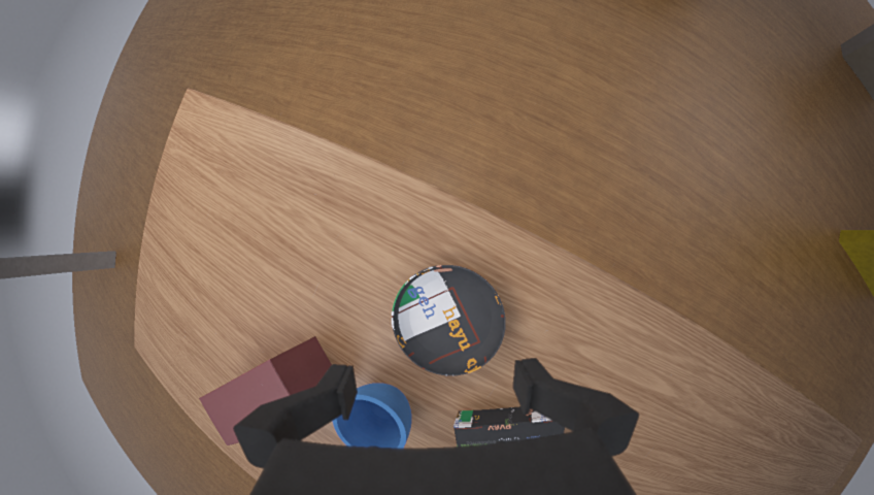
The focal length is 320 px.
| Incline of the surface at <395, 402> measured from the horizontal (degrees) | 85 |
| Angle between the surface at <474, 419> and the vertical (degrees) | 0 |
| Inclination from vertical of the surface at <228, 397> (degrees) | 90 |
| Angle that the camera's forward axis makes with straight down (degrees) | 12 |
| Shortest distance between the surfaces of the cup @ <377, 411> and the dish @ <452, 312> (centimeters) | 3.4 |
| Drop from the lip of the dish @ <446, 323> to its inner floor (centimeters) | 1.4 |
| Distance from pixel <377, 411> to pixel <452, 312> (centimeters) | 13.7 |
